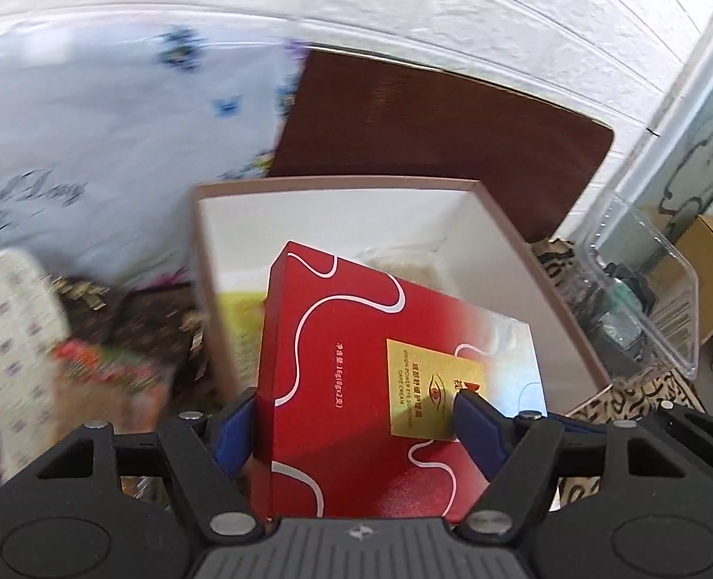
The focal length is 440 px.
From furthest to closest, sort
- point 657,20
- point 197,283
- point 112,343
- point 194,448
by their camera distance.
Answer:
point 657,20 > point 197,283 > point 112,343 > point 194,448

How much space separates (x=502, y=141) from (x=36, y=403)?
19.79 inches

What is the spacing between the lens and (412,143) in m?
0.398

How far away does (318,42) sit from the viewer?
1.023 ft

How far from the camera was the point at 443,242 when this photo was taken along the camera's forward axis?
52.4cm

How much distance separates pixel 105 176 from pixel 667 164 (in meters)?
0.994

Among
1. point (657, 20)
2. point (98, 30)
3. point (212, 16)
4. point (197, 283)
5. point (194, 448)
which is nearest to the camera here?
point (194, 448)

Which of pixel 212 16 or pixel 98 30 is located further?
pixel 212 16

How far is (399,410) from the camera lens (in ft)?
0.451

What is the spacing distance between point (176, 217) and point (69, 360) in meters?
0.149

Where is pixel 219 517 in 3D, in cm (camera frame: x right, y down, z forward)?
(-2.2, 3.7, 6.1)

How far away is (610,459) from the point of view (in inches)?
2.97

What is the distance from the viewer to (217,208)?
0.349 m

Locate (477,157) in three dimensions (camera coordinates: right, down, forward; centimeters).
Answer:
(13.2, -14.4, 44.8)

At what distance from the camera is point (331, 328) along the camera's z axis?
0.138m

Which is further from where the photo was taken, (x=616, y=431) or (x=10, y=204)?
(x=10, y=204)

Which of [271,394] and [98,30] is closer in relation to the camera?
[271,394]

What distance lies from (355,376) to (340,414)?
1.3cm

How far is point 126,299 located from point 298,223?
174 mm

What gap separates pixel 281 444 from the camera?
11.7 centimetres

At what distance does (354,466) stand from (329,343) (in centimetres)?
3.9

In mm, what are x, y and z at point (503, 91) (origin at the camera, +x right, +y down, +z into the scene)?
(146, -198, 386)

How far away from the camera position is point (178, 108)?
0.272 m
